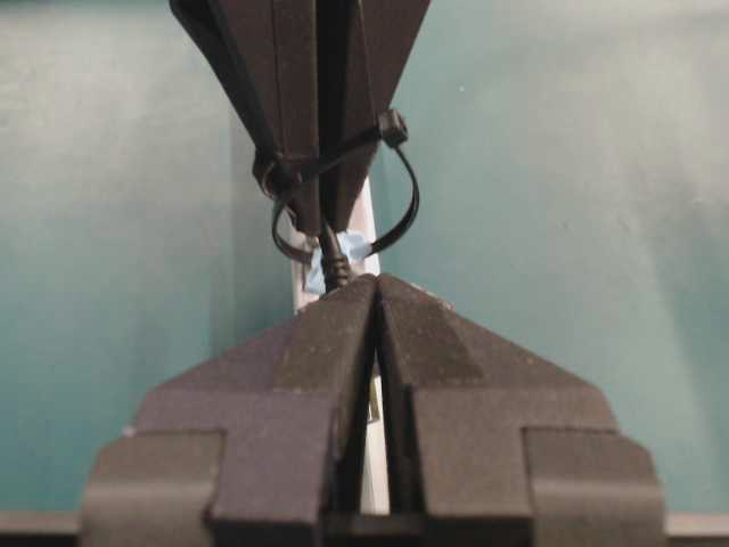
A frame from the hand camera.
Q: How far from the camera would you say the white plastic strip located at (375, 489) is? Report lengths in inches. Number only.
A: 8.3
